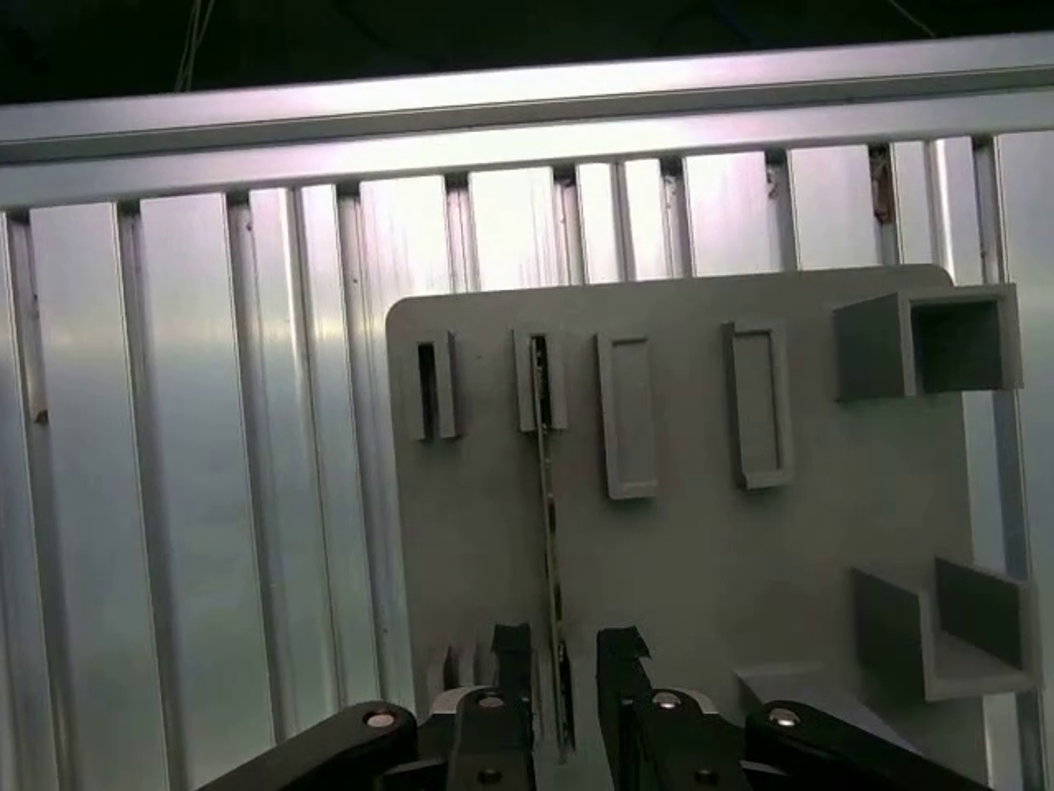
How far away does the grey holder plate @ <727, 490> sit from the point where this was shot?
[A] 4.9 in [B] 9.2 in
B
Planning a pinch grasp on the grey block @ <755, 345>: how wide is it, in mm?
20 mm
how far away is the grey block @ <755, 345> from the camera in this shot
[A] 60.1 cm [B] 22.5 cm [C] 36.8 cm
B
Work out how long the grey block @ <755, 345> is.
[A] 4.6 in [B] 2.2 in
B
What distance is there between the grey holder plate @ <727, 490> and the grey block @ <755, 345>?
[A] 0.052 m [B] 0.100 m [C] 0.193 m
A
